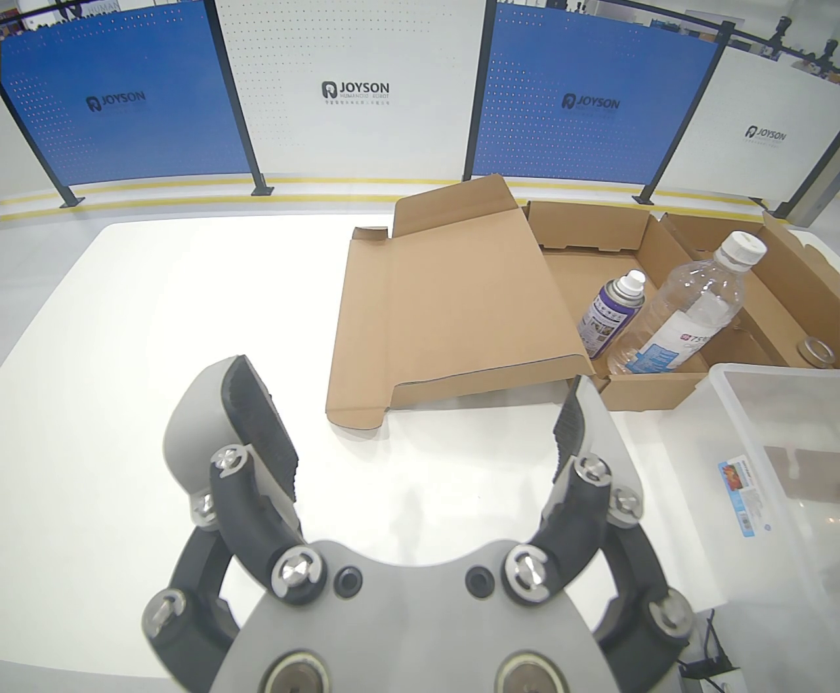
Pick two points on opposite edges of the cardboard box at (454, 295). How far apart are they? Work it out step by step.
Physical size: about 26.6 cm
Edge pixels: (337, 325), (548, 272)
Apparent size = sqrt((548 - 337)^2 + (325 - 272)^2) = 218 px
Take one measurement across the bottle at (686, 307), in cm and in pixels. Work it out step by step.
Physical size: about 6.4 cm
Edge pixels: (661, 286), (716, 331)
Apparent size = sqrt((716 - 661)^2 + (331 - 286)^2) = 71 px
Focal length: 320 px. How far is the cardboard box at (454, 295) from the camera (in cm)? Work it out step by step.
Depth = focal length * physical size / apparent size = 320 * 26.6 / 218 = 39.0 cm
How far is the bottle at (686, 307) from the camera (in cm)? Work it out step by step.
Depth = focal length * physical size / apparent size = 320 * 6.4 / 71 = 28.8 cm
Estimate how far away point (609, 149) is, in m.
2.063
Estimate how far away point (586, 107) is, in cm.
185.3
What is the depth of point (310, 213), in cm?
208.6
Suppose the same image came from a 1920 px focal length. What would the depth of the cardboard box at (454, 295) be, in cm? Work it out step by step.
Depth = focal length * physical size / apparent size = 1920 * 26.6 / 218 = 234.3 cm
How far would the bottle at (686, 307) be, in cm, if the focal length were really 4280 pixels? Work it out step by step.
Depth = focal length * physical size / apparent size = 4280 * 6.4 / 71 = 385.8 cm
